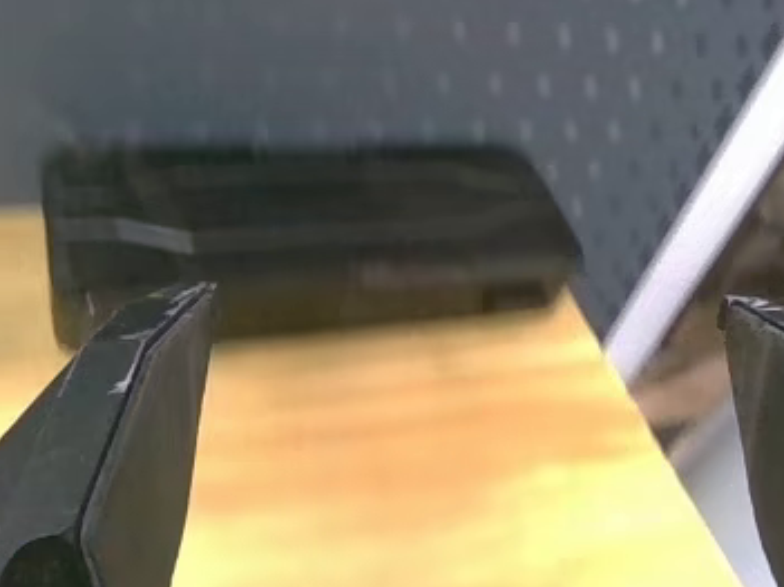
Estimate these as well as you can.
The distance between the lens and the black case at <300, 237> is 31.7 cm.
